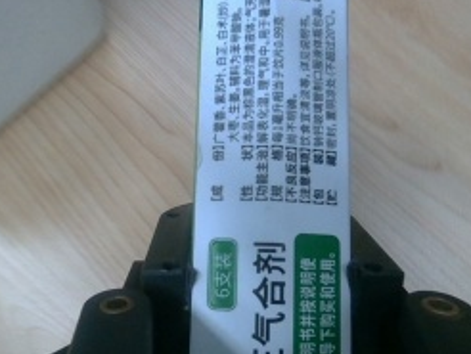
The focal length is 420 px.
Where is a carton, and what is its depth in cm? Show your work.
Position in the image: (276, 134)
Edge pixels: (194, 220), (349, 220)
Size in pixels = 349 - 194 = 155 px
Real size ≈ 3.0 cm
Distance from the camera = focal length · real size / size in pixels = 420 · 3.0 / 155 = 8.1 cm
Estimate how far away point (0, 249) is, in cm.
22.8
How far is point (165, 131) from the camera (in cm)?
23.8
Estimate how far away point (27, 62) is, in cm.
21.0
